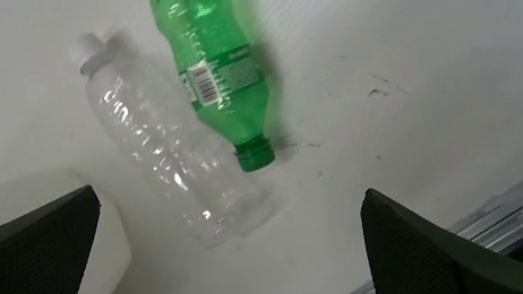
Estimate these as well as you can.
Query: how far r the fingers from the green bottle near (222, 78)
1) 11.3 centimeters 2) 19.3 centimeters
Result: 2)
